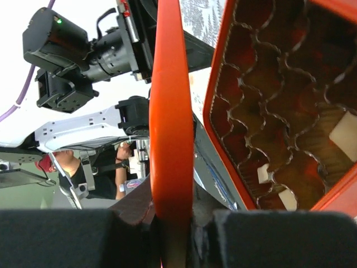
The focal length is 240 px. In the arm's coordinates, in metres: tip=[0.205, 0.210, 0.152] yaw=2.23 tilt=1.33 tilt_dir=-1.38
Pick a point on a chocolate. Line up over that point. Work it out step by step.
Chocolate: at (349, 134)
Going straight down, the gripper lands at: (348, 139)
Offset right in the image ≈ -0.001 m
Offset up in the image ≈ 0.005 m
Image right, in the arm's axes = (cos(yaw), sin(yaw)) = (cos(2.23), sin(2.23)) = (-0.612, 0.790)
Image up, in the arm's axes = (-sin(yaw), cos(yaw)) = (-0.790, -0.612)
Move = offset right × image right + offset up × image up = -0.001 × (-0.612, 0.790) + 0.005 × (-0.790, -0.612) = (-0.003, -0.004) m
New position = tip + move = (0.205, 0.210) + (-0.003, -0.004) = (0.202, 0.206) m
Distance to move = √((-0.003)² + (-0.004)²) = 0.005 m
Lined up before the move (within 0.02 m)? 0.005 < 0.02, so yes
